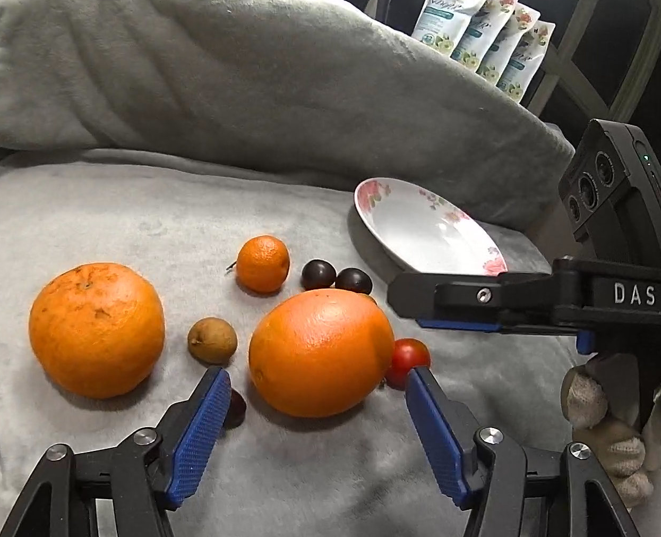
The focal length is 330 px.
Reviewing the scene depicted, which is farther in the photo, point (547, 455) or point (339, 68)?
point (339, 68)

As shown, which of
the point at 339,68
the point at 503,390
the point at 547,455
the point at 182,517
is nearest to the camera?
the point at 547,455

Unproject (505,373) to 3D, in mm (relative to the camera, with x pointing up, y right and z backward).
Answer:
(-87, 149, -238)

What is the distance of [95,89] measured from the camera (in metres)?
0.211

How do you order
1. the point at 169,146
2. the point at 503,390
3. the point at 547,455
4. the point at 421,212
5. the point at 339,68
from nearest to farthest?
the point at 547,455 → the point at 503,390 → the point at 339,68 → the point at 169,146 → the point at 421,212

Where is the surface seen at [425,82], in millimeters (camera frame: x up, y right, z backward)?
(196, 101, -293)

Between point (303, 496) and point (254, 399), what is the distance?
58 millimetres

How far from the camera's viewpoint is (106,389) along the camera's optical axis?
11.3cm

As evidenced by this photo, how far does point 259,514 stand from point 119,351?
95mm

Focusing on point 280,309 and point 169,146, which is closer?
point 280,309

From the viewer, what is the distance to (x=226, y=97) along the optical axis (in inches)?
10.08

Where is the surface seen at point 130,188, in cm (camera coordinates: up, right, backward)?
(7.3, -17.6, -24.4)

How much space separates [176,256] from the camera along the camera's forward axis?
21.1 centimetres

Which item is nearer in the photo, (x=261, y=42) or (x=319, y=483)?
(x=319, y=483)

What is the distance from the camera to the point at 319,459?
0.474 feet

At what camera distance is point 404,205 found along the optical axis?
1.187ft

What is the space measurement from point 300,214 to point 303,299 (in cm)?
16.2

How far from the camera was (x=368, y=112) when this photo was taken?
299 mm

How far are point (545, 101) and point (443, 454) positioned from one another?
1668 millimetres

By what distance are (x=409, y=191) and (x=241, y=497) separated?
0.346 m

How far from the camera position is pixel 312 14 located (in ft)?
0.738

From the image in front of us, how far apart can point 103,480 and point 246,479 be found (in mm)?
85

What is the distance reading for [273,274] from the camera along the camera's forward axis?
0.207m
